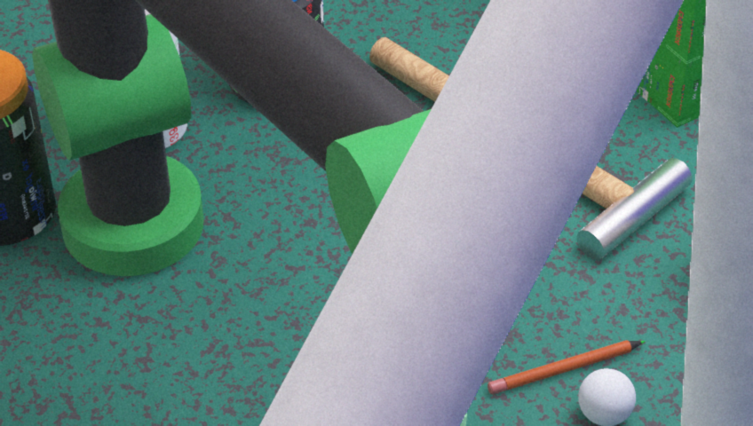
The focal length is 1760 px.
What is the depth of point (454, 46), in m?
1.529
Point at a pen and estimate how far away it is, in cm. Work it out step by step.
Pixel: (562, 366)
Edge pixels: (489, 388), (645, 341)
Size in pixels = √((645 − 489)² + (388 − 341)²) = 163 px
Actual size ≈ 12.4 cm
Distance from the camera = focal length × actual size ÷ size in pixels = 1760 × 12.4 ÷ 163 = 133.9 cm
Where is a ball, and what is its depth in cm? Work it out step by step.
Pixel: (606, 397)
Edge pixels: (578, 397), (635, 397)
Size in pixels = 635 − 578 = 57 px
Actual size ≈ 3.9 cm
Distance from the camera = focal length × actual size ÷ size in pixels = 1760 × 3.9 ÷ 57 = 120.4 cm
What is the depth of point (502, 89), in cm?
49.1
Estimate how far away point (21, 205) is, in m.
1.337
